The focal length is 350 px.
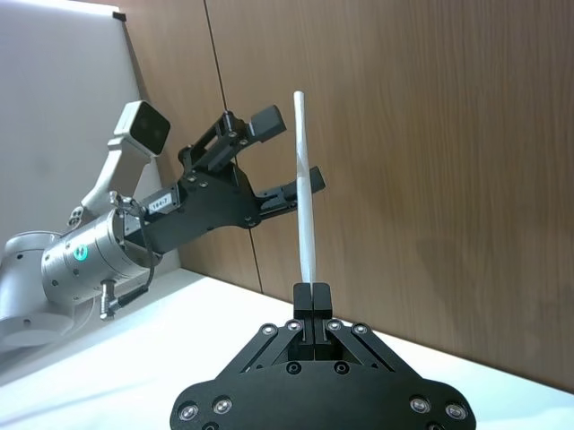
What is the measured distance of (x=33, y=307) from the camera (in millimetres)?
276

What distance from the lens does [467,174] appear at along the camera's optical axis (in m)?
0.390

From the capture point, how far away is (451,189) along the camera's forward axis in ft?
1.336

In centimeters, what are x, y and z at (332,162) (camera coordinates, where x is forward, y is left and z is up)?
(52.2, -6.4, 7.8)

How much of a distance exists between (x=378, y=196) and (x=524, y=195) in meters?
0.172

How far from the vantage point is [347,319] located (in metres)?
0.594

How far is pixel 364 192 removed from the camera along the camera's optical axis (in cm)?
49.6

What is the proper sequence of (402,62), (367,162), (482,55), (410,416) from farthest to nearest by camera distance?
(367,162) > (402,62) > (482,55) > (410,416)

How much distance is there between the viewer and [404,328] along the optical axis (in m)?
0.515

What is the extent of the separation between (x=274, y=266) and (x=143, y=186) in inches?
17.73

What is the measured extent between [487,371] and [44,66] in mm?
960

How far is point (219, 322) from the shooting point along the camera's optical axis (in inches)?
26.03

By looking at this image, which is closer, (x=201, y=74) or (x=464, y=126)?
(x=464, y=126)

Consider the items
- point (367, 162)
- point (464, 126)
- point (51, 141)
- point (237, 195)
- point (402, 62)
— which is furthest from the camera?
point (51, 141)

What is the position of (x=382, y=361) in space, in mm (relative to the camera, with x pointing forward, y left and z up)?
(128, -34, -54)

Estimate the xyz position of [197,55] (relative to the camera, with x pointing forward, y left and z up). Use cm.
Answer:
(68.1, 17.7, 31.1)

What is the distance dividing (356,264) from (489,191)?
0.226 metres

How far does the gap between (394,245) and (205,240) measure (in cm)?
52.7

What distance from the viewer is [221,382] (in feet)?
0.361

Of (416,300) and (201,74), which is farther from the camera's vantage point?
(201,74)

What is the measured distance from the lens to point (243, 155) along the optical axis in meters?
0.676

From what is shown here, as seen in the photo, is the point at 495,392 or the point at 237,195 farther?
the point at 495,392

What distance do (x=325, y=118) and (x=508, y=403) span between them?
413mm
